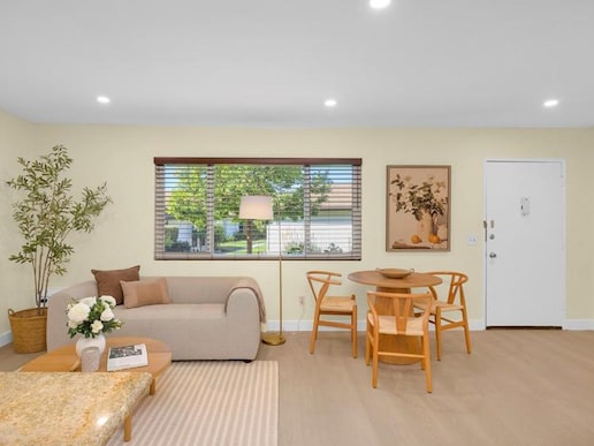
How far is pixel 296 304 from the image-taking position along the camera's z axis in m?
4.40

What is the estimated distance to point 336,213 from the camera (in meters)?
4.45

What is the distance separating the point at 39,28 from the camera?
2.09m

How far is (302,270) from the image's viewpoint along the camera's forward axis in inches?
173

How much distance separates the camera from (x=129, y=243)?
424 centimetres

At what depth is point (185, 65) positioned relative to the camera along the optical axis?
2617 mm

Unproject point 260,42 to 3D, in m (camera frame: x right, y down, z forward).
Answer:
(-0.24, -1.20, 2.28)

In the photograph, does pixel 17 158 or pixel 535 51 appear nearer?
pixel 535 51

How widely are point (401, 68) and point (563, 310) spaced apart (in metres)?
3.91

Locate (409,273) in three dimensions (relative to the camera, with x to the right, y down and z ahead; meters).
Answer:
(1.11, 0.50, 3.50)

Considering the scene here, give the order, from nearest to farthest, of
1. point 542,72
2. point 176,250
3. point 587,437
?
point 587,437 → point 542,72 → point 176,250

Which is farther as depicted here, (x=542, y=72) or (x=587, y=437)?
(x=542, y=72)

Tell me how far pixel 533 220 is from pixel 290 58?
3828 millimetres

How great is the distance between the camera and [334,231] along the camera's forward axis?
447 cm

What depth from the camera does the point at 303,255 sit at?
4445 mm

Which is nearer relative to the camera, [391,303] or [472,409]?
[472,409]

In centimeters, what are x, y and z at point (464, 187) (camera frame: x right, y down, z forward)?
(213, -46, 449)

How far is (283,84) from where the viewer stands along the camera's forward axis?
300 centimetres

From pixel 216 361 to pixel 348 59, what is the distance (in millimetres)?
2967

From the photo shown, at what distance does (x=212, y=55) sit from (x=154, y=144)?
218cm

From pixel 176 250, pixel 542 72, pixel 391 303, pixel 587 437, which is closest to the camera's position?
pixel 587 437

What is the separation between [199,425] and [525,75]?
3.66m

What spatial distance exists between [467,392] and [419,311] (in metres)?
1.24
